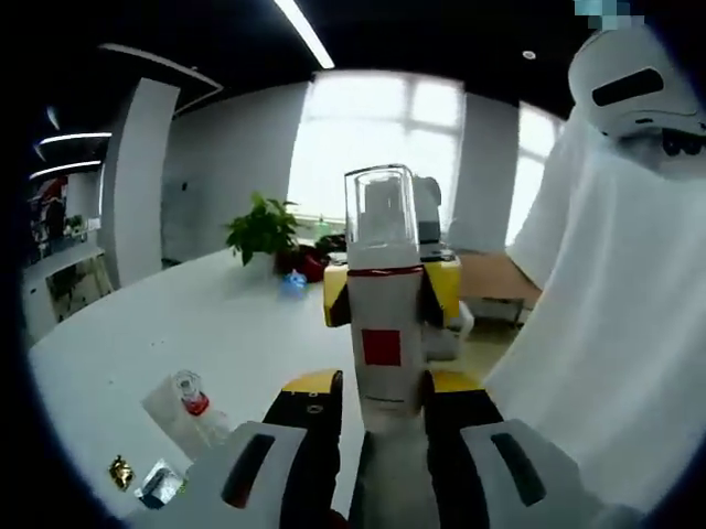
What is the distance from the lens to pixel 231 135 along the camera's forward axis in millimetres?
2025

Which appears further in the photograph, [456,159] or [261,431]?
[456,159]

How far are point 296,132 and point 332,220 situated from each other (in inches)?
42.02

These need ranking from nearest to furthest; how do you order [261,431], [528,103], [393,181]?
[261,431] → [393,181] → [528,103]

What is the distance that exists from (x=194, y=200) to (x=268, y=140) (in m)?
1.26

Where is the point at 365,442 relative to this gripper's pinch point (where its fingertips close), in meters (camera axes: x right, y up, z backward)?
(-0.015, -0.248, -0.206)

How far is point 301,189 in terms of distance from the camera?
7.279ft

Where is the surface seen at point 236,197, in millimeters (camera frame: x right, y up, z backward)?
(-1584, 844, -2228)

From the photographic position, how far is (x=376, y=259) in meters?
0.08

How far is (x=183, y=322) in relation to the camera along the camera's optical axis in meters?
0.54

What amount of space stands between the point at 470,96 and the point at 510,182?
3.310 ft

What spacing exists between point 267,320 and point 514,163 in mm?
2512

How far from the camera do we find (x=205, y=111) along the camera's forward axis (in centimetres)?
190.4

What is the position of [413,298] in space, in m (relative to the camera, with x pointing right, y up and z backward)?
(0.013, -0.009, -0.083)

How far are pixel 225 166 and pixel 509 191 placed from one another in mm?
3147

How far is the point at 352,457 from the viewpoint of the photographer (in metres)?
0.29

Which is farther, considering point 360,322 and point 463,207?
point 463,207

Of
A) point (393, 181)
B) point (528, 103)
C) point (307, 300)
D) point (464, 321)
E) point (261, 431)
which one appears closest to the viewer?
point (261, 431)

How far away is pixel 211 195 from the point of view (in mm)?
2208

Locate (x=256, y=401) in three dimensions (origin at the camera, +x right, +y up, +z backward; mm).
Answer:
(-237, -258, -368)

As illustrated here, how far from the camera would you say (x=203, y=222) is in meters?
2.29

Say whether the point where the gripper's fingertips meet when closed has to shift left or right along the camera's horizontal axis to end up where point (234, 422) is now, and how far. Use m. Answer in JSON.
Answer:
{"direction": "left", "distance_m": 0.256}

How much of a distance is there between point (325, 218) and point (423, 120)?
1.41 m

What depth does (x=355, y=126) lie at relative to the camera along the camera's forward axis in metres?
2.01

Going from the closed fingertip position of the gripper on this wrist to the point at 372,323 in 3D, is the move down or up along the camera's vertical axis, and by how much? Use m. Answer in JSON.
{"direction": "up", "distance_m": 0.032}

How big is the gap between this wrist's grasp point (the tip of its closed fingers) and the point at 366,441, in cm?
32.3

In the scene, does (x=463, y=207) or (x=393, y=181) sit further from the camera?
(x=463, y=207)
